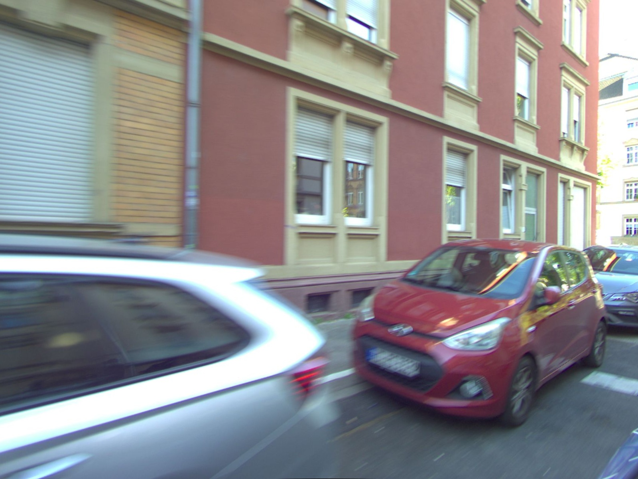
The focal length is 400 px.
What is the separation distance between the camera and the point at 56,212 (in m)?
4.59

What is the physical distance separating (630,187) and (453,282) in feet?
133

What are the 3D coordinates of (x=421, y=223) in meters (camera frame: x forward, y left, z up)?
(8.55, -2.23, 0.34)

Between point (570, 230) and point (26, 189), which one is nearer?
point (26, 189)

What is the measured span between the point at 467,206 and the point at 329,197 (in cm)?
454

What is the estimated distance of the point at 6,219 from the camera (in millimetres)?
4040

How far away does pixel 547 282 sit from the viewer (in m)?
4.29

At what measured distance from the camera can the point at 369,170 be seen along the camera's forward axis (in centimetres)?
782

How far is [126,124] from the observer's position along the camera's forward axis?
191 inches

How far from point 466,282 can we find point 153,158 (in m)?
4.30

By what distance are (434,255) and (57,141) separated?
4.54 metres

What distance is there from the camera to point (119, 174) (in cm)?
481

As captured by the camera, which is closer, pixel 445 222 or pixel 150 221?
pixel 150 221

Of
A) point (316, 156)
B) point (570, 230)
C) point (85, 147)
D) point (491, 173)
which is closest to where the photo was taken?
point (85, 147)

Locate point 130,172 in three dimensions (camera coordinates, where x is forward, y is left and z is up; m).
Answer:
(4.90, 2.31, 0.79)

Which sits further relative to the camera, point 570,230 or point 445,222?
point 570,230

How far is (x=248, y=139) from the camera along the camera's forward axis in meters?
5.90

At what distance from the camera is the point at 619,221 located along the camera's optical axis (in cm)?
3602

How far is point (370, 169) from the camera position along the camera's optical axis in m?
7.90

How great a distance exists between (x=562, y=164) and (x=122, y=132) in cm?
1394

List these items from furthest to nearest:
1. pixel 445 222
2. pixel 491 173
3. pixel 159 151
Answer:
pixel 491 173 > pixel 445 222 > pixel 159 151

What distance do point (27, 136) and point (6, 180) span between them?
51cm

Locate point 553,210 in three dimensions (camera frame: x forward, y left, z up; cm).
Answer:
(1313, -788, 94)
